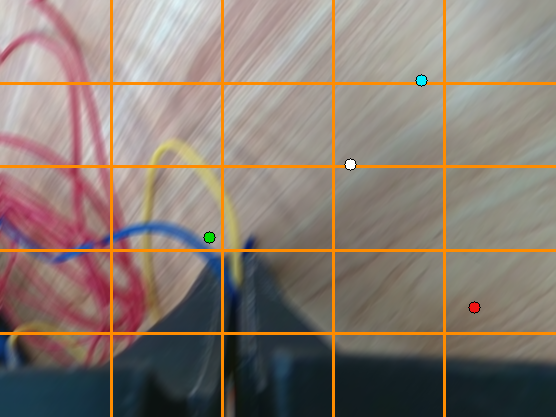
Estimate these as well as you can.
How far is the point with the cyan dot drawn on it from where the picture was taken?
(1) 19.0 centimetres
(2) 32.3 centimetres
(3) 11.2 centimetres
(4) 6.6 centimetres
(3)
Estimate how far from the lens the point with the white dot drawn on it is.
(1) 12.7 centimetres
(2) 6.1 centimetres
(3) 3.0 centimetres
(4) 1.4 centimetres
(1)
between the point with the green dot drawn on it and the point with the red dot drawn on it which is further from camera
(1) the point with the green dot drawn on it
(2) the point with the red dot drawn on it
(1)
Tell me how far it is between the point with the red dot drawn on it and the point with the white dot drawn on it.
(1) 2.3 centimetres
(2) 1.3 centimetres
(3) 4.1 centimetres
(3)
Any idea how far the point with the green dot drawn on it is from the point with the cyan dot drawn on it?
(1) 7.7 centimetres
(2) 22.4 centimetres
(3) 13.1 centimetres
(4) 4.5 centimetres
(1)
